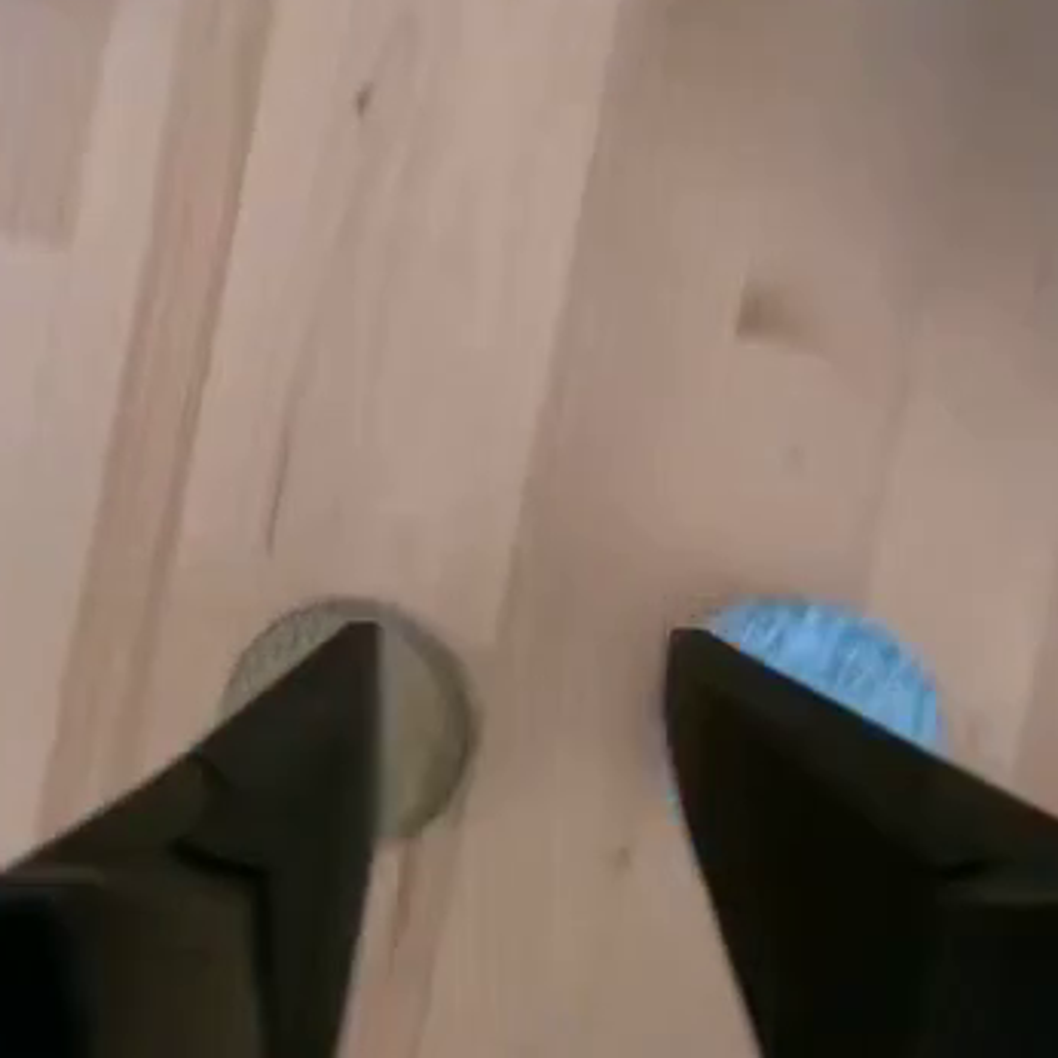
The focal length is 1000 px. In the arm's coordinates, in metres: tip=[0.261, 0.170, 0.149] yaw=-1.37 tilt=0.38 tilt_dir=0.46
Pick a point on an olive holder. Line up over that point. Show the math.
Olive holder: pixel (426, 723)
Going straight down, the gripper lands at: (542, 581)
Error right in the picture ≈ -0.030 m
Error up in the picture ≈ -0.039 m
Picture right, in the arm's axes = (cos(yaw), sin(yaw)) = (cos(-1.37), sin(-1.37)) = (0.199, -0.980)
Picture up, in the arm's axes = (-sin(yaw), cos(yaw)) = (0.980, 0.199)
Move = error right × picture right + error up × picture up = -0.030 × (0.199, -0.980) + (-0.039) × (0.980, 0.199) = (-0.044, 0.022) m
Goal = tip + move = (0.261, 0.170) + (-0.044, 0.022) = (0.217, 0.192) m
Length of the move = √((-0.044)² + 0.022²) = 0.049 m
Lined up to begin with (within 0.02 m)? 0.049 ≥ 0.02, so no
